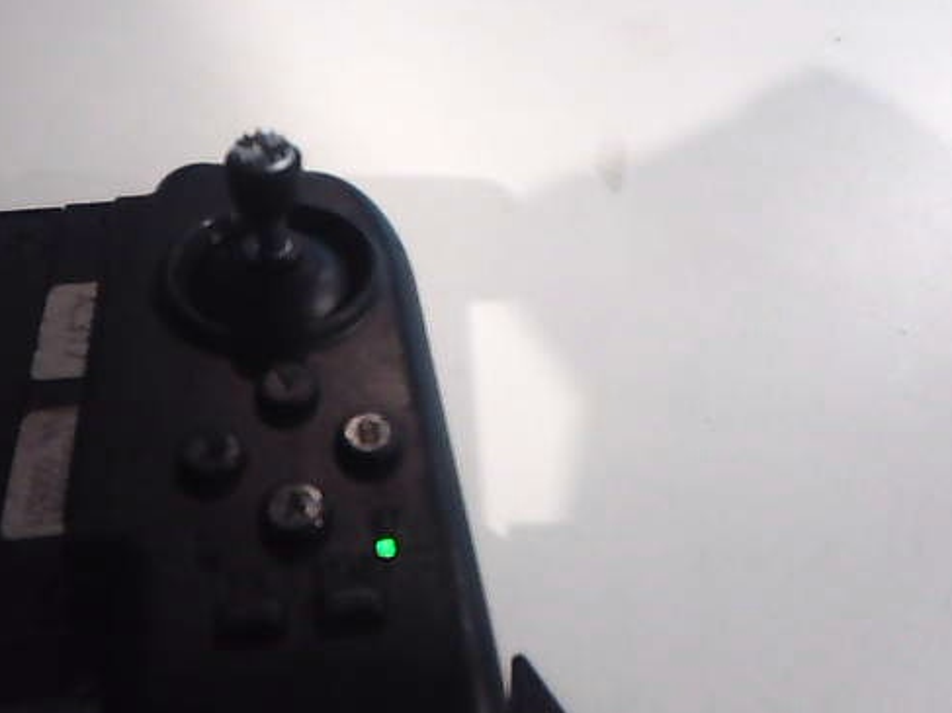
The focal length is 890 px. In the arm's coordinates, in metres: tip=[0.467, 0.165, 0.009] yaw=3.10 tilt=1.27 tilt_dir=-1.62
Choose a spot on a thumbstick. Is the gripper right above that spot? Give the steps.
Thumbstick: at (262, 165)
Where the gripper would land: (315, 665)
Error right in the image ≈ -0.009 m
Error up in the image ≈ 0.049 m
Image right, in the arm's axes = (cos(yaw), sin(yaw)) = (cos(3.10), sin(3.10)) = (-0.999, 0.042)
Image up, in the arm's axes = (-sin(yaw), cos(yaw)) = (-0.042, -0.999)
Move = error right · image right + error up · image up = -0.009 · (-0.999, 0.042) + 0.049 · (-0.042, -0.999) = (0.007, -0.049) m
Goal = tip + move = (0.467, 0.165) + (0.007, -0.049) = (0.474, 0.116) m
Length of the move = √(0.007² + (-0.049)²) = 0.049 m
Lined up (within 0.02 m)? 0.049 ≥ 0.02, so no
